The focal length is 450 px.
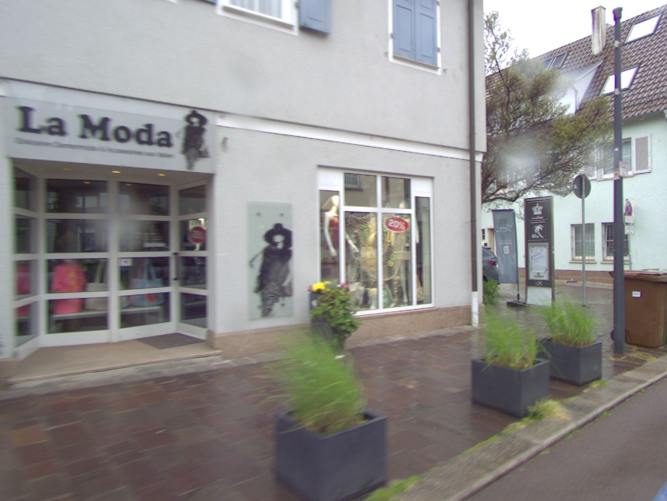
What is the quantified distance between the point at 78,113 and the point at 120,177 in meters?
1.47

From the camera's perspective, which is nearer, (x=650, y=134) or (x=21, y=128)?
(x=21, y=128)

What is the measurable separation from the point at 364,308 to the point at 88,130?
4.46 meters

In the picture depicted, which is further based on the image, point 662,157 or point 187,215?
point 662,157

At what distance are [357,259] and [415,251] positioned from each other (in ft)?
3.76

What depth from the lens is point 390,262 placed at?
940 centimetres

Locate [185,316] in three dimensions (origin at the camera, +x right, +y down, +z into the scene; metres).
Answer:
(-2.41, 1.02, 7.30)

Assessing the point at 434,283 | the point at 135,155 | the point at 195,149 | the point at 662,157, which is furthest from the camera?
the point at 662,157

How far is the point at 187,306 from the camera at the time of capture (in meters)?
7.00

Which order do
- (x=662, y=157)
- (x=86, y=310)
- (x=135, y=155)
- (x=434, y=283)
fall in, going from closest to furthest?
(x=135, y=155), (x=86, y=310), (x=434, y=283), (x=662, y=157)

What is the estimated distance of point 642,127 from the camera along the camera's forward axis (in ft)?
53.1

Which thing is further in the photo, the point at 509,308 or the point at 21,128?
the point at 509,308

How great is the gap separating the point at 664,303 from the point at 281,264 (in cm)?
559

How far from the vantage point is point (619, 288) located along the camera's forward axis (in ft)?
20.0

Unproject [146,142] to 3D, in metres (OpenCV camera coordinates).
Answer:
(-2.16, -1.20, 5.16)

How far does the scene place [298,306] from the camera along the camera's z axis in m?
6.21

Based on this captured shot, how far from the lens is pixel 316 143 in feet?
20.9

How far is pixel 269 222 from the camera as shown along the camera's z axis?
6002 millimetres

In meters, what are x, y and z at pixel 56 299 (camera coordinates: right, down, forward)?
(-3.72, 0.64, 6.05)

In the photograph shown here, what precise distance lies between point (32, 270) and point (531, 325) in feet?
63.4

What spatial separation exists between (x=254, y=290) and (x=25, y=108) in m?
3.13

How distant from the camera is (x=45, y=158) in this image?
15.4ft

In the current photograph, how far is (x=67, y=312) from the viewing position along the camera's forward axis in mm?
6105
